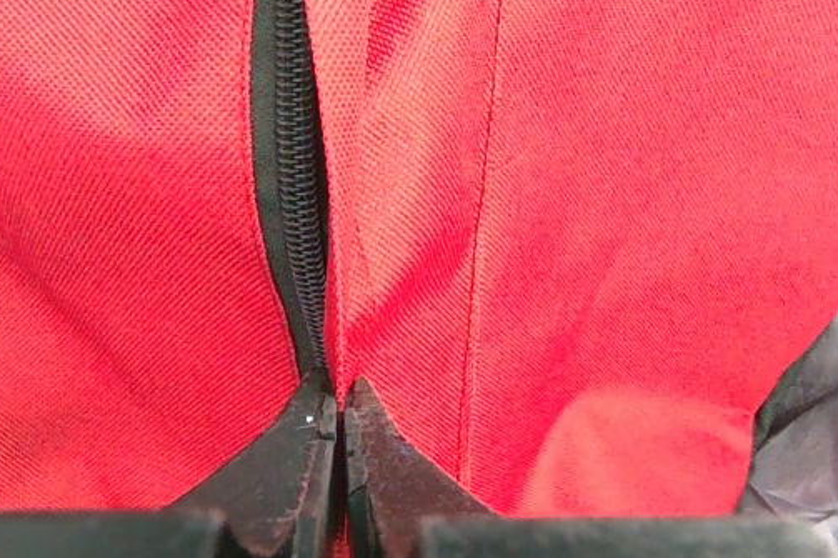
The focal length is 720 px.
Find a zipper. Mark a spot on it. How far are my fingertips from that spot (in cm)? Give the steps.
Where the fingertips would meet: at (338, 387), depth ≈ 14.9 cm
Zipper: at (287, 135), depth ≈ 14.1 cm
Forward = object depth − fingertip depth = 14.1 − 14.9 = -0.8 cm
Right of the fingertips ≈ -1.0 cm
Down from the fingertips ≈ -5.0 cm
Distance = √(forward² + right² + down²) = √((-0.8)² + (-1.0)² + (-5.0)²) = 5.2 cm
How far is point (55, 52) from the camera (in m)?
0.14
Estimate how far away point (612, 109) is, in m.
0.19
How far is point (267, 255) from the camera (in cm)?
15.4
